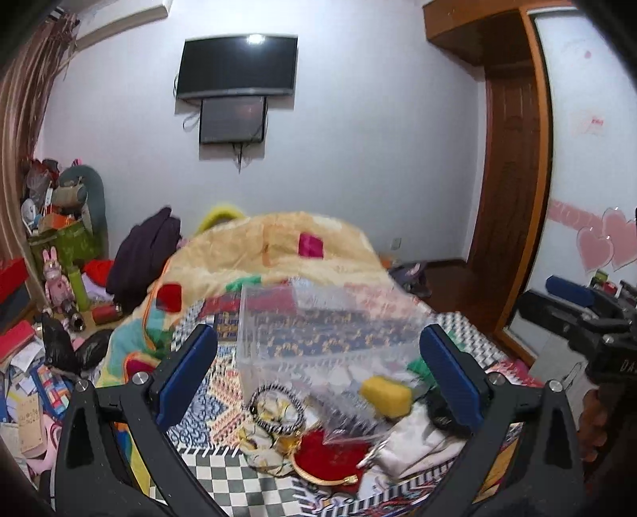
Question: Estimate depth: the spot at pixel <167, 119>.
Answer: 1.127 m.

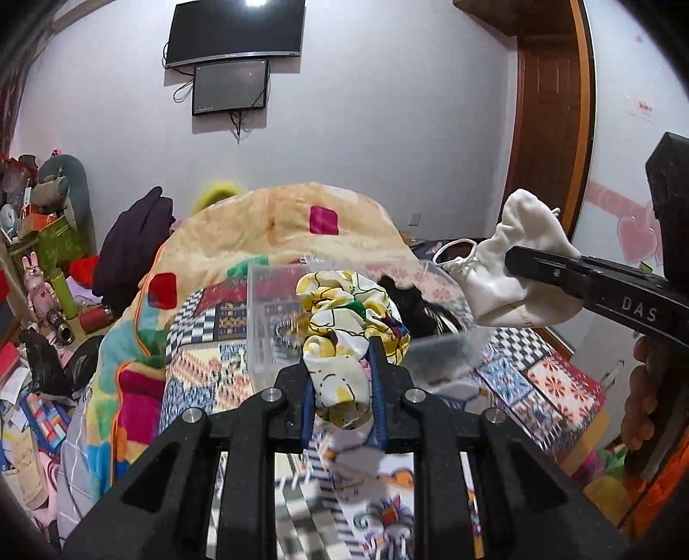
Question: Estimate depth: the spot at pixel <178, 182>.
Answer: 1.195 m.

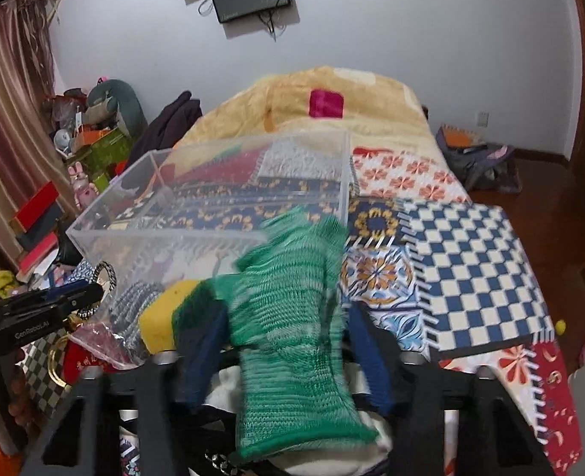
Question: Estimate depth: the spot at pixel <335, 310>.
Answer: 0.107 m.

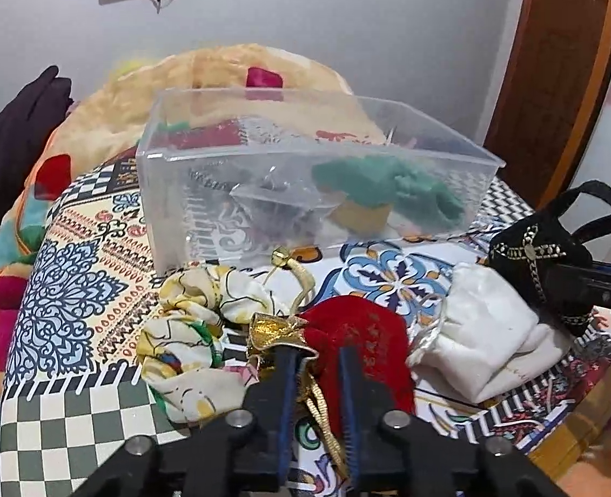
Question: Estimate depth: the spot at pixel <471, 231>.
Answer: 0.272 m.

